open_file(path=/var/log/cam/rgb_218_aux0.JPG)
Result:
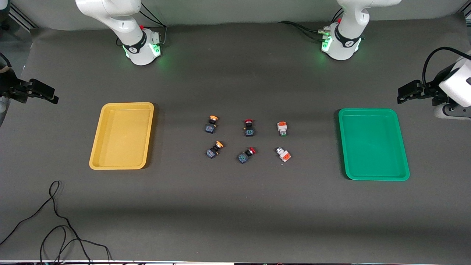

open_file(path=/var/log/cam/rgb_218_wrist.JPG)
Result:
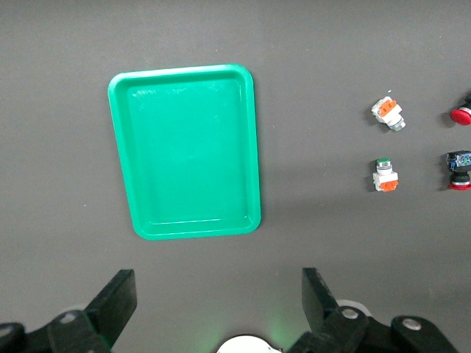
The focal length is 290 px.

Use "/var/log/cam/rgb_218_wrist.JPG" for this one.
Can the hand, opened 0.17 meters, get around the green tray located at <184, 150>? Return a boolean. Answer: false
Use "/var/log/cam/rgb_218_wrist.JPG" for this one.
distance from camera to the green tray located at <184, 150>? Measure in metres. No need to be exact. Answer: 0.57 meters
